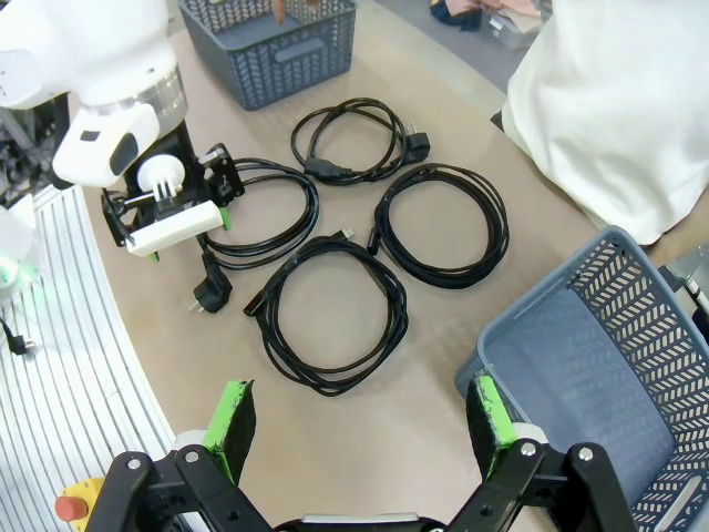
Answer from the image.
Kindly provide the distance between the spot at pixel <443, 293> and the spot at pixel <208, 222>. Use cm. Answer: 27.8
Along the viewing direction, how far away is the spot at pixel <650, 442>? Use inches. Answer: 14.5
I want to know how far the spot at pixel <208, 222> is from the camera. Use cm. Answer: 28.7
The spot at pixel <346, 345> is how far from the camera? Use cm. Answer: 42.9
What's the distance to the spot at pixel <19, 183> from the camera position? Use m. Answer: 1.515
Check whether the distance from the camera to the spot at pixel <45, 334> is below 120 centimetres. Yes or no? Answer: yes
